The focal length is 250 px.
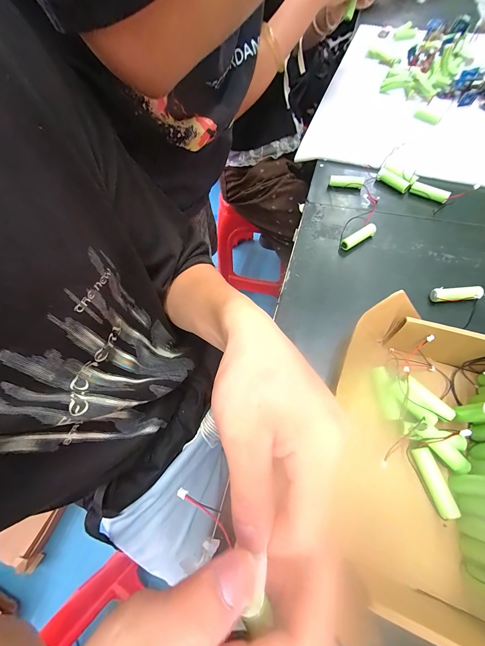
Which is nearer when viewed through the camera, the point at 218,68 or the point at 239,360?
the point at 239,360

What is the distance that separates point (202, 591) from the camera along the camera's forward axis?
100 millimetres

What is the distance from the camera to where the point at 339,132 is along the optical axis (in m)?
0.614

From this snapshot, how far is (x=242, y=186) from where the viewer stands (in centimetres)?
70.2

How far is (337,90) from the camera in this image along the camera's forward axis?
537 millimetres

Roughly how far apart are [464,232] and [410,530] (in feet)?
1.172

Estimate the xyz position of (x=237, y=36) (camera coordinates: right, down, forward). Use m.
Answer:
(-0.005, -0.320, 0.284)

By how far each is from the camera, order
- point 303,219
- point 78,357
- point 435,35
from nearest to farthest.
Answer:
point 78,357
point 303,219
point 435,35

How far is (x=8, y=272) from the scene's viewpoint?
0.457 ft

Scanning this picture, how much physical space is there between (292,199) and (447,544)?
69.9 centimetres

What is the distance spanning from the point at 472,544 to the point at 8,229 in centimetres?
37.7

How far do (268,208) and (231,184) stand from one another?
0.130 metres

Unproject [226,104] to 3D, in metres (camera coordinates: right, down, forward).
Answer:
(-0.019, -0.264, 0.307)

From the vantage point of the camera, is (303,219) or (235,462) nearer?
(235,462)

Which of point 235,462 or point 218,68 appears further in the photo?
point 218,68

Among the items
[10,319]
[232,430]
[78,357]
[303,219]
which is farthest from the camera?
[303,219]

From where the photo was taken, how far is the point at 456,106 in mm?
483

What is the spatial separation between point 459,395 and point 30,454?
14.74 inches

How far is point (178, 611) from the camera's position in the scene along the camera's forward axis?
97mm

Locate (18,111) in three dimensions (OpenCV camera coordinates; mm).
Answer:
(-118, -111, 134)

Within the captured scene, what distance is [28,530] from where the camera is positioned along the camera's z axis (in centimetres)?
88.8

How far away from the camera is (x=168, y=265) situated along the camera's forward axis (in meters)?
0.258

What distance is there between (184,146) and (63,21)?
14.8cm
